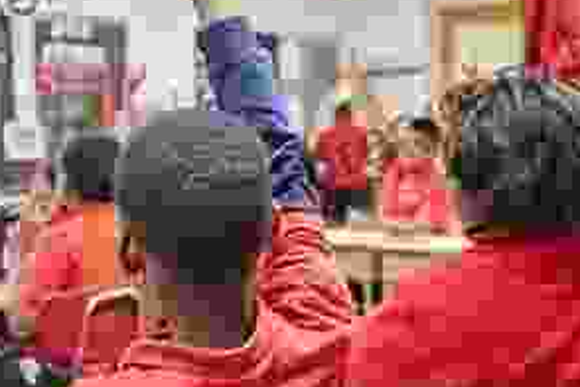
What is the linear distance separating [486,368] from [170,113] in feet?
1.61

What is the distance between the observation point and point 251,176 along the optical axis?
1174 mm

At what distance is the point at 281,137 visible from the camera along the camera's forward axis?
1565 millimetres

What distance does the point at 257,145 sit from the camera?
121 cm

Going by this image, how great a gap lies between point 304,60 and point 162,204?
763cm

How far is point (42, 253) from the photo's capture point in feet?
10.3

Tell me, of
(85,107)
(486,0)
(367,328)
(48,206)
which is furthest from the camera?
(486,0)

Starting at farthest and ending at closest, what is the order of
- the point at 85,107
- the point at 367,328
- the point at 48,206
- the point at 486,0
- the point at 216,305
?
the point at 486,0 > the point at 85,107 > the point at 48,206 > the point at 367,328 > the point at 216,305

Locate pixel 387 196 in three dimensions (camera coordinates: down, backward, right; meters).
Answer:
(0.02, -6.24, 0.54)

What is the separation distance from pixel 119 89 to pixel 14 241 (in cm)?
301

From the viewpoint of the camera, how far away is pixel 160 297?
1.17 metres

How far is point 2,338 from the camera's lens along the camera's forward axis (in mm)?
3594

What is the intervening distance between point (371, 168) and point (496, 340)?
21.5 ft

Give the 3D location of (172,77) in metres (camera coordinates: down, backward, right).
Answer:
(-0.77, -7.39, -0.78)

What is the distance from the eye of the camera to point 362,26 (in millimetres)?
8991

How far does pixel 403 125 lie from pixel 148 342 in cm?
606

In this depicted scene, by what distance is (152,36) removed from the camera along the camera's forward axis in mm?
7233

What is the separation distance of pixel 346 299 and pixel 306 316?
8cm

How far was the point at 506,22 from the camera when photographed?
8.44 meters

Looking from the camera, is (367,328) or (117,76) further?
(117,76)

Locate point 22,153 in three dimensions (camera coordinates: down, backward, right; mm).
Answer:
(-235, -6397, -1553)

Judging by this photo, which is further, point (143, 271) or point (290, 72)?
point (290, 72)

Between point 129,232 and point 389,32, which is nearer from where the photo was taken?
point 129,232
